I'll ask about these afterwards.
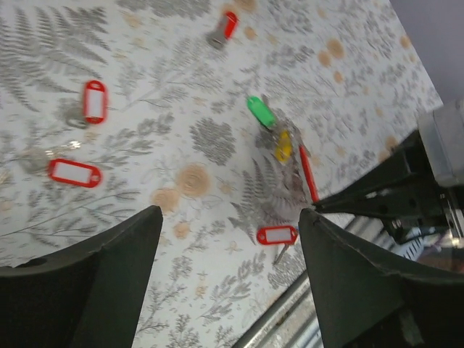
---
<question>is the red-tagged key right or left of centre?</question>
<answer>left</answer>
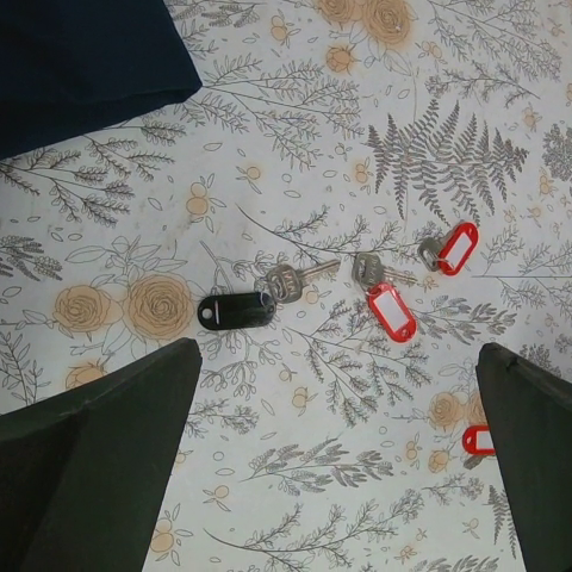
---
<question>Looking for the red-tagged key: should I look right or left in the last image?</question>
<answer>right</answer>
